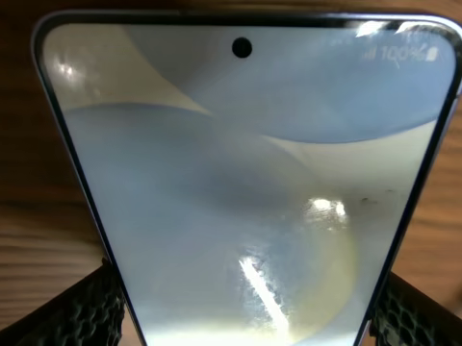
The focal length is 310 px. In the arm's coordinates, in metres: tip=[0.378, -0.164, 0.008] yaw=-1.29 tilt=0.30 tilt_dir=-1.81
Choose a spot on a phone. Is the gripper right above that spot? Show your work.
Phone: pixel (252, 124)
Going straight down, the gripper lands at: (251, 284)
Gap right in the picture ≈ -0.001 m
Gap up in the picture ≈ 0.055 m
Picture right, in the arm's axes = (cos(yaw), sin(yaw)) = (cos(-1.29), sin(-1.29)) = (0.277, -0.961)
Picture up, in the arm's axes = (-sin(yaw), cos(yaw)) = (0.961, 0.277)
Move = gap right × picture right + gap up × picture up = -0.001 × (0.277, -0.961) + 0.055 × (0.961, 0.277) = (0.053, 0.016) m
Goal = tip + move = (0.378, -0.164) + (0.053, 0.016) = (0.431, -0.148) m
Distance to move = √(0.053² + 0.016²) = 0.055 m
Lined up (within 0.02 m)? 0.055 ≥ 0.02, so no
